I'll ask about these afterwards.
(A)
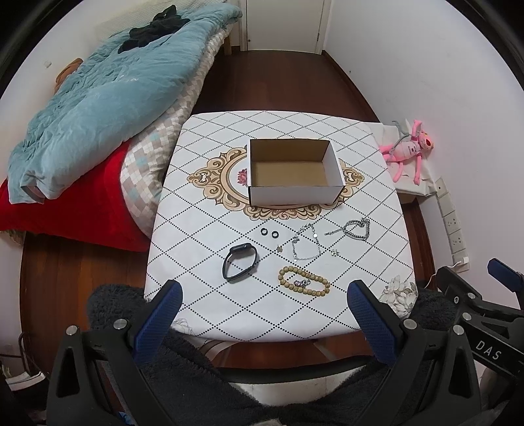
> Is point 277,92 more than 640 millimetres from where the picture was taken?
Yes
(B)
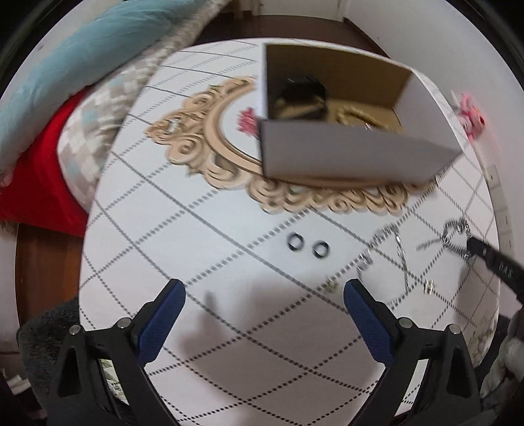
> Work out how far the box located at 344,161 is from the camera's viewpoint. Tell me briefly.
It's 143 millimetres away.
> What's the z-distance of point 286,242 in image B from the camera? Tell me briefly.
Somewhere near 158 millimetres.
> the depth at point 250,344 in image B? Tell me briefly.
It's about 137 millimetres away.
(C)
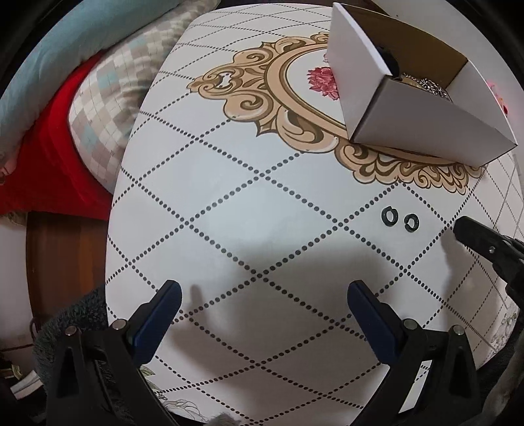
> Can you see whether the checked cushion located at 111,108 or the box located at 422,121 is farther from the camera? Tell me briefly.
The checked cushion is further away.
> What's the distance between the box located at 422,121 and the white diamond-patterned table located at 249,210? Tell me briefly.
Roughly 137 millimetres.
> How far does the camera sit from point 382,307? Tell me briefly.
I'd estimate 77 millimetres.
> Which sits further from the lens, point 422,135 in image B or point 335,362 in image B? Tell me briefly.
Point 422,135 in image B, by depth.
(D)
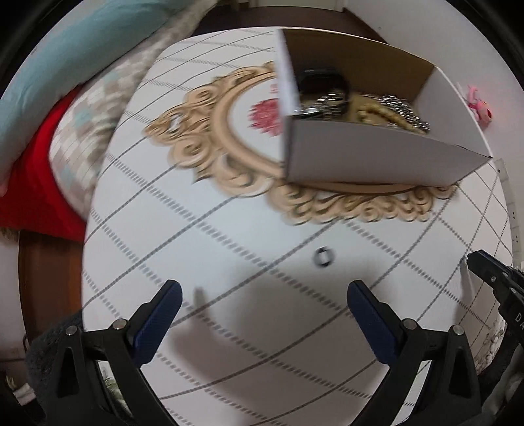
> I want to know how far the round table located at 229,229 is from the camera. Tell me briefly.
It's about 145 millimetres away.
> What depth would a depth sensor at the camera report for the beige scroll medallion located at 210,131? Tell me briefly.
167 millimetres, roughly.
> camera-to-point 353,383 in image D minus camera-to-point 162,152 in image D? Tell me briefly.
Estimated -54 millimetres.
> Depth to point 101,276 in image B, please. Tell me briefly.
Somewhere near 152 millimetres.
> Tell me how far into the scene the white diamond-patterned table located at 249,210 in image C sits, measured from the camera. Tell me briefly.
I'd say 135 millimetres.
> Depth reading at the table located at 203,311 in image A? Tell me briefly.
I'd estimate 326 millimetres.
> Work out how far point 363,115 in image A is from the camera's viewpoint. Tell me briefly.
Roughly 1238 millimetres from the viewpoint.
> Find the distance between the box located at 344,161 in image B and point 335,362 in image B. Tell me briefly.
approx 164 millimetres
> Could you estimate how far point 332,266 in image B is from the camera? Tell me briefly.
Approximately 151 millimetres.
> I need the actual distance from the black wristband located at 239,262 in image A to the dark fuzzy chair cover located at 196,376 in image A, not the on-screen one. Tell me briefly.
Looks like 221 millimetres.
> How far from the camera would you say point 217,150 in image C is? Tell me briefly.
144 millimetres from the camera.
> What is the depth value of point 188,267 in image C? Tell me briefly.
It's roughly 133 millimetres from the lens.
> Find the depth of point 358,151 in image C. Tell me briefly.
About 134 millimetres from the camera.
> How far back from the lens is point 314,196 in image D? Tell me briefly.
147 millimetres.
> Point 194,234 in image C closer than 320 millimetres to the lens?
Yes
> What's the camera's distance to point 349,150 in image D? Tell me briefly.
Roughly 105 millimetres from the viewpoint.
